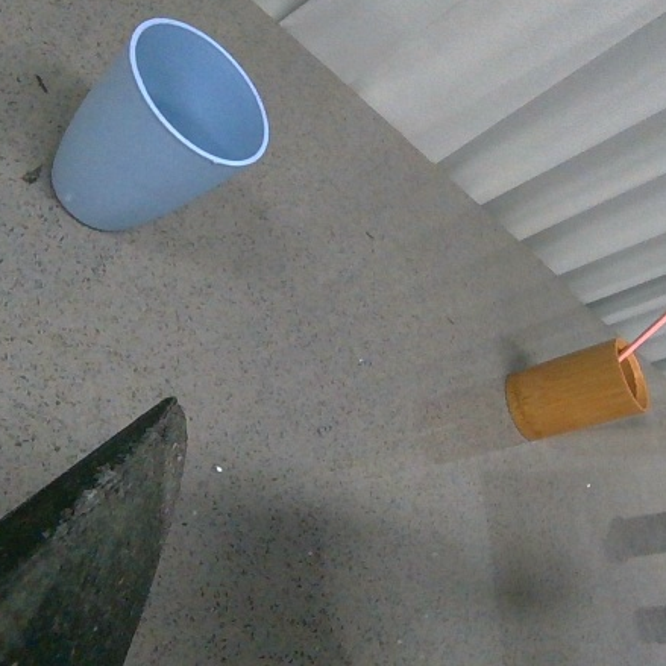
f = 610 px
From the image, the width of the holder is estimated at 0.074 metres.
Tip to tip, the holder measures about 0.144 metres.
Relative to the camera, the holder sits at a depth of 0.607 metres.
